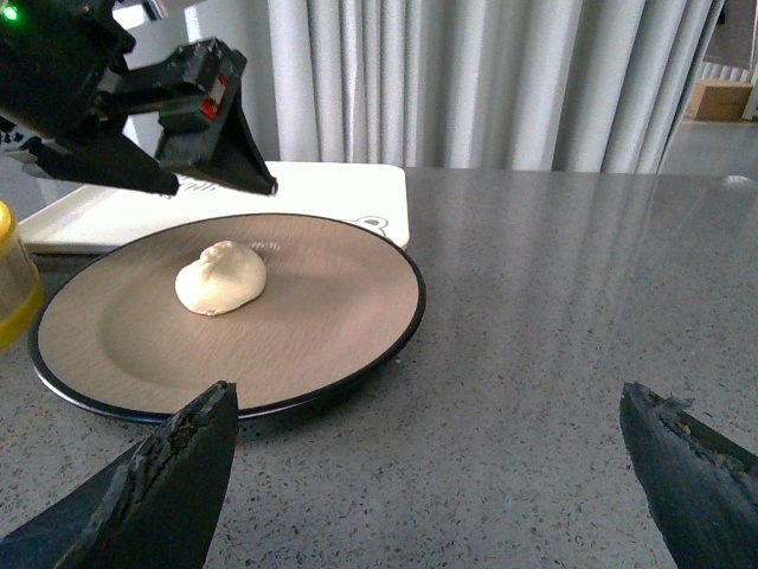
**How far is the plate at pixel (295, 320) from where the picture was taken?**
Approximately 11.9 inches

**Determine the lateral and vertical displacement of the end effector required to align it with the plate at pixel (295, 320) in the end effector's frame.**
Left 2.4 inches; down 3.9 inches

